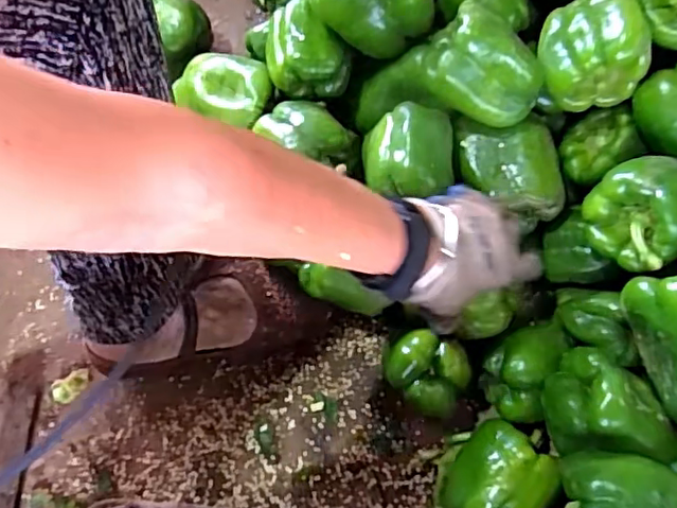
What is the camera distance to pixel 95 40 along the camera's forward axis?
0.36 meters

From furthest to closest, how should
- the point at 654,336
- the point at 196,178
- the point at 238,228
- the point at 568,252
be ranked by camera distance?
the point at 568,252
the point at 654,336
the point at 238,228
the point at 196,178

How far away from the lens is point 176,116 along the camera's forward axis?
269 mm

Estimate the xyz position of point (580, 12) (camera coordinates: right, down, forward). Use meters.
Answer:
(0.198, -0.197, 0.525)

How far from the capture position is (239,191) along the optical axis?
296mm

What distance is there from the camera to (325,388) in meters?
0.62

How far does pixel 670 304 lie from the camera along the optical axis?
46.9 cm

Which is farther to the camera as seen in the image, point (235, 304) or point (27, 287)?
point (27, 287)

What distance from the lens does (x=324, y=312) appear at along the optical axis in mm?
598

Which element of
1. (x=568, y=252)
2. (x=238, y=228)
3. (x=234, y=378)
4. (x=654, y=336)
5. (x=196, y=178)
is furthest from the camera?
(x=234, y=378)

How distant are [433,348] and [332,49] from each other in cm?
27.4

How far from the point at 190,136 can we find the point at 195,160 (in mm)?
11

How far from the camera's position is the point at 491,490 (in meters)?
0.52

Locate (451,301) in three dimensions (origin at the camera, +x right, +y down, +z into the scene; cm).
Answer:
(8.2, 3.5, 45.9)

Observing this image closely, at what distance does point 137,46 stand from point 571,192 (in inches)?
15.84

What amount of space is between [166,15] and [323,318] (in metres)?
0.35

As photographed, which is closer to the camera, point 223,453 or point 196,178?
point 196,178

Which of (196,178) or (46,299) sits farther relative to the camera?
(46,299)

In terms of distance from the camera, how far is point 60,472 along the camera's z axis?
24.14 inches

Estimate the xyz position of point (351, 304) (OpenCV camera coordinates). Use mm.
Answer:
(11, 46, 567)

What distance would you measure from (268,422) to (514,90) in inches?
14.88

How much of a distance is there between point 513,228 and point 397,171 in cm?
10.5

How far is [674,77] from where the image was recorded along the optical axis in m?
0.51
